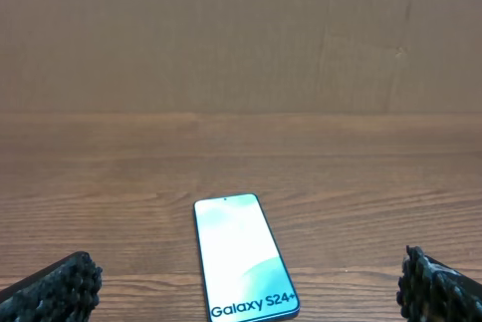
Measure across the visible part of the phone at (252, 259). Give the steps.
Real span ~ 7.3 cm
Edges: (202, 267), (280, 256)
Apparent span = sqrt((280 - 202)**2 + (267 - 256)**2) = 79 px
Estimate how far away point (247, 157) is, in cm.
48.1
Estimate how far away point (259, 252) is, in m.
0.310
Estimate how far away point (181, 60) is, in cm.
57.5
